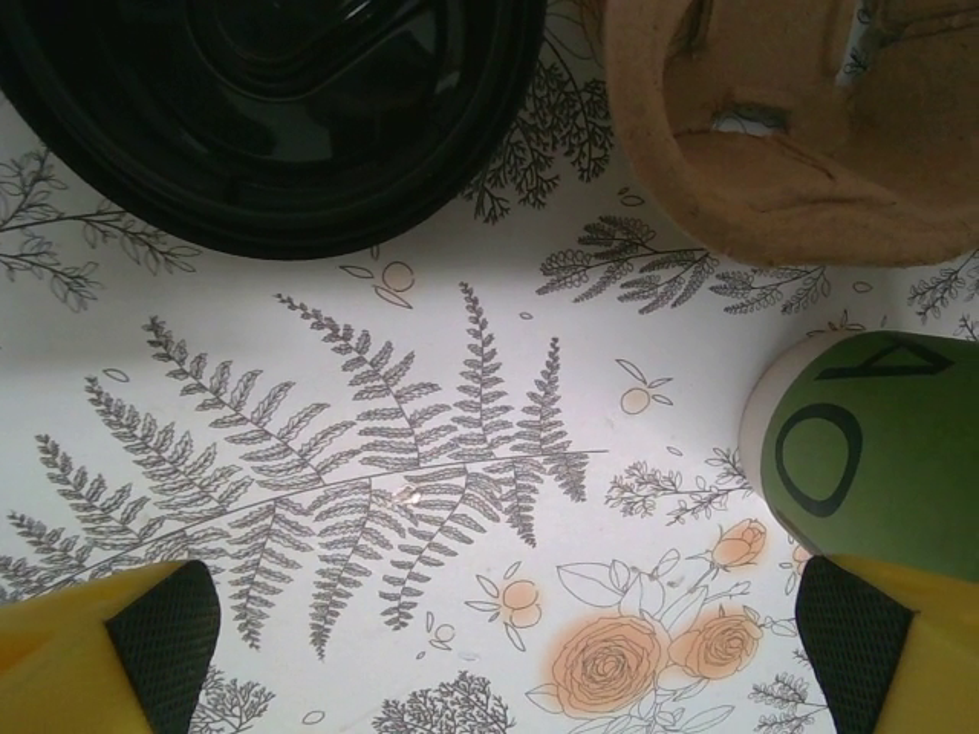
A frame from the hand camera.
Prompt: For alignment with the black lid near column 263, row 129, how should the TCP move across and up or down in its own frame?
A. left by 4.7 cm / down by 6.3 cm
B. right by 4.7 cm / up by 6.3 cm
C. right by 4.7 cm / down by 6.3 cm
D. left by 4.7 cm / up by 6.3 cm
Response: D.

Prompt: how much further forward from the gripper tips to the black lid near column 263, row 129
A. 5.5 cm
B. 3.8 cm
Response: A.

